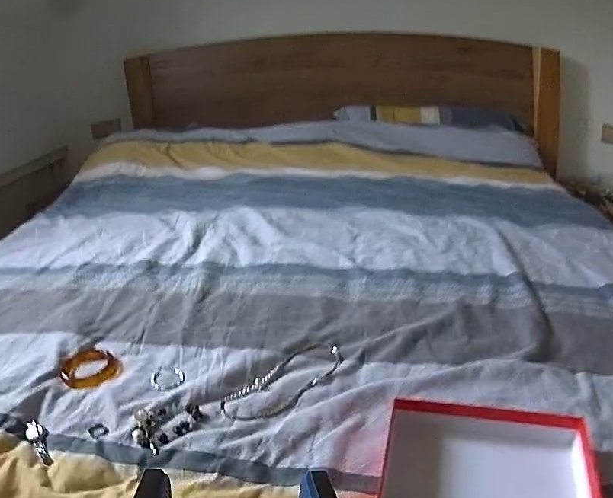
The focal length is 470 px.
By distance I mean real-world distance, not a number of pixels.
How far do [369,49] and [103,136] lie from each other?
132.1 cm

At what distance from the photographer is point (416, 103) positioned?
1837 mm

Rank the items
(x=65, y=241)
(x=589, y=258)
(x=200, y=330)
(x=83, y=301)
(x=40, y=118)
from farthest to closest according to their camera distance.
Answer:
(x=40, y=118), (x=65, y=241), (x=589, y=258), (x=83, y=301), (x=200, y=330)

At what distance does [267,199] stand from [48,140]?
1513 mm

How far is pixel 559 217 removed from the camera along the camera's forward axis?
107.6 centimetres

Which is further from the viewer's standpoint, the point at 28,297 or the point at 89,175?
the point at 89,175

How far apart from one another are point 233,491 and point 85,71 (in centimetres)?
223.2

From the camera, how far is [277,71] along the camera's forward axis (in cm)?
188.9

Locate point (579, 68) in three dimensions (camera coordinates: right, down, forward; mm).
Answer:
(1195, -852, 1700)

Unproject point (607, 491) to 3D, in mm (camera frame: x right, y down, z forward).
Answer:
(306, 207, 345)

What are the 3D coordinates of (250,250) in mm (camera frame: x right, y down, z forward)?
(-106, 2, 893)

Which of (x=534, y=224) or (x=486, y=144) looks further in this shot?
(x=486, y=144)

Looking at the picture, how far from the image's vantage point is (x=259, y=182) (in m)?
1.362

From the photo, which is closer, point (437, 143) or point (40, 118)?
point (437, 143)

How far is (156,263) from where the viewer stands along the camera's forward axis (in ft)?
2.801

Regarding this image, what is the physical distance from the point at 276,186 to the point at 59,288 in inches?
27.45

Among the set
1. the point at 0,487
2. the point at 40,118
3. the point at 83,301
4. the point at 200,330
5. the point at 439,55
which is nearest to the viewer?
the point at 0,487

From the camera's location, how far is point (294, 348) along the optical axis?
0.585m

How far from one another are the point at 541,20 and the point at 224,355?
6.372ft

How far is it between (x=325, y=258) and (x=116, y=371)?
430mm

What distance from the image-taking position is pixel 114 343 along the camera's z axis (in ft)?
1.975

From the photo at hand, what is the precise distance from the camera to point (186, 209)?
1172 millimetres

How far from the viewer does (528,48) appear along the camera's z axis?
1679mm
